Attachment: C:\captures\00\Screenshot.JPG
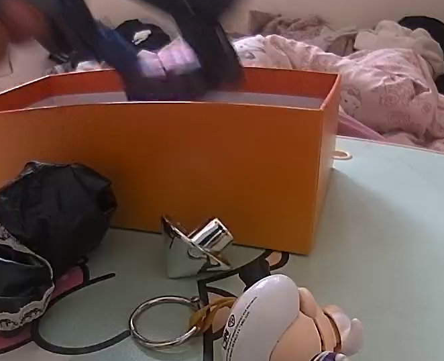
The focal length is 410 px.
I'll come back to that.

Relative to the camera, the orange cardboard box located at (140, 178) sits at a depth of 20.0 cm.
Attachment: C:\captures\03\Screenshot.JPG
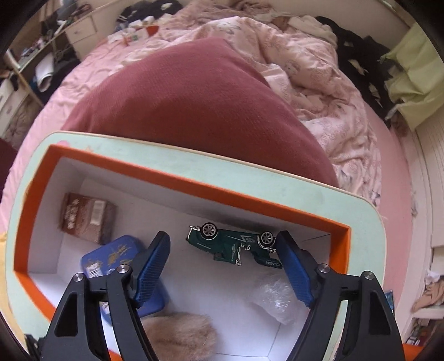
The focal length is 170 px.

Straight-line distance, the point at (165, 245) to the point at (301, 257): 8.1 cm.
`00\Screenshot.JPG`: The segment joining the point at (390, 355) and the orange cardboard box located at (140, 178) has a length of 13.8 cm.
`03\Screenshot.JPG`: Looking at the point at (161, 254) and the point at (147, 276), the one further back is the point at (161, 254).
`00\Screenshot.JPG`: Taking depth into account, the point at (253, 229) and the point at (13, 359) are 12.2 cm apart.
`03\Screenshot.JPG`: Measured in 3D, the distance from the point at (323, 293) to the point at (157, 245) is 8.9 cm.
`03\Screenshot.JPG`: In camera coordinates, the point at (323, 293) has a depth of 5.2 cm.
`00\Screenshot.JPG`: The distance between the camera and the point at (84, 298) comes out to 17.0 cm.
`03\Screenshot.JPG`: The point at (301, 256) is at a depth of 8.2 cm.
